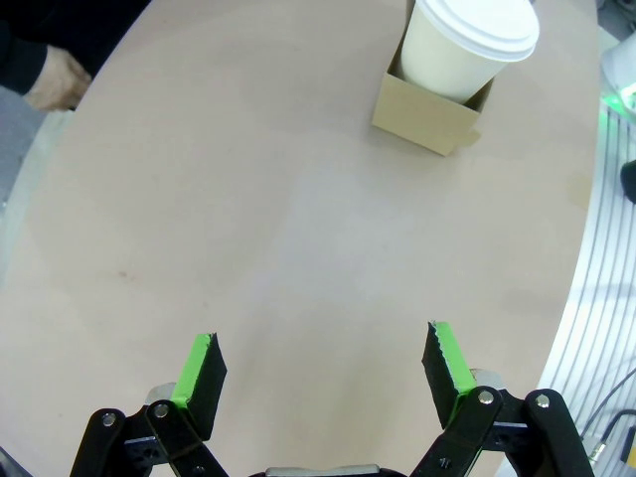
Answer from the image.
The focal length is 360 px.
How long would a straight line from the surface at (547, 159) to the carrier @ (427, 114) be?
176mm
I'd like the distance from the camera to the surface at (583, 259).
460mm
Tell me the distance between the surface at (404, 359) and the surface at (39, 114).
2025mm
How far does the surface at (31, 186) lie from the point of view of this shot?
1328mm
